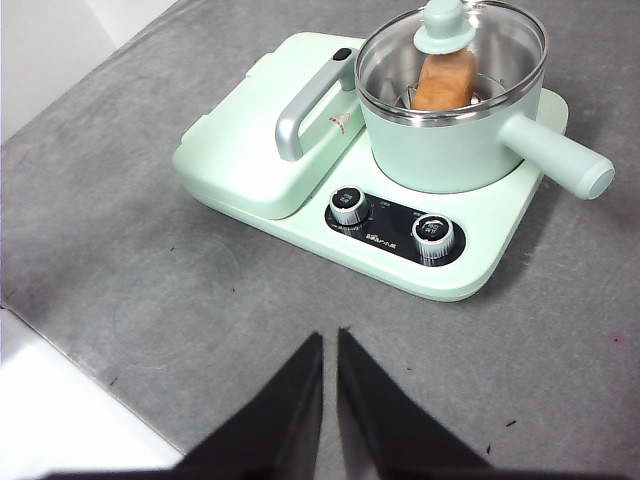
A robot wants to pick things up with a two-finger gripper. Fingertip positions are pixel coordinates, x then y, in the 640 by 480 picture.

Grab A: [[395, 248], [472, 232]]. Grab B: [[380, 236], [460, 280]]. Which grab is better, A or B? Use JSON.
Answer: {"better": "A", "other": "slips"}

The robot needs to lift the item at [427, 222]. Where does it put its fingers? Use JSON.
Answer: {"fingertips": [[401, 242], [466, 235]]}

